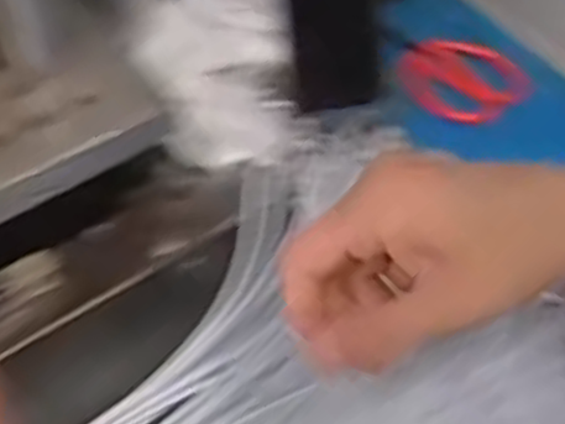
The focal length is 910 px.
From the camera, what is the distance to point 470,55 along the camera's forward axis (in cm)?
66.0

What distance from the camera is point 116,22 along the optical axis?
0.557 metres

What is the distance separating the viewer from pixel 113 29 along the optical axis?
558 millimetres

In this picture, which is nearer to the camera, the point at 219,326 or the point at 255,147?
the point at 219,326

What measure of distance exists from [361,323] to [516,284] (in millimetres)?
62

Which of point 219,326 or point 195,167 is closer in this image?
point 219,326

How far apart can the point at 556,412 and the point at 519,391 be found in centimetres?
2.3

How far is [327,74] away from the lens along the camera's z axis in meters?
0.629

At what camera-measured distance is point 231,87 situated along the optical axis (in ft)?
2.026

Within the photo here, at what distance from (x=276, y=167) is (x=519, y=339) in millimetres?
196

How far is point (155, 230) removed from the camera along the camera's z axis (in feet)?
1.923

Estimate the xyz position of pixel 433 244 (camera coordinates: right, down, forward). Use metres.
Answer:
(0.057, 0.012, 0.340)

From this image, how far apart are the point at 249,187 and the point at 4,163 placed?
16.3 centimetres

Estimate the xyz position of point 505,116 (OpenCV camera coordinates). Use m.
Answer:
(0.152, -0.065, 0.610)

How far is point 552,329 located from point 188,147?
0.256 meters

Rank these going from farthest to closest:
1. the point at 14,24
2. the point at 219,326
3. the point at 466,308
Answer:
the point at 219,326
the point at 14,24
the point at 466,308

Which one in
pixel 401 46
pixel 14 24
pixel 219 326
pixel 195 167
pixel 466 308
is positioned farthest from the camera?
pixel 401 46

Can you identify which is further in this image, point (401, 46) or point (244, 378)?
point (401, 46)

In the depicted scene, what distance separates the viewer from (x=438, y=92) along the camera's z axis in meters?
0.625

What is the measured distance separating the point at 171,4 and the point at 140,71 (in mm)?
52

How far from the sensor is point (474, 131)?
2.003 feet

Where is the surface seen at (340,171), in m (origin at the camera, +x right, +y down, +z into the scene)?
(0.037, -0.026, 0.579)

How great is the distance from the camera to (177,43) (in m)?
0.610
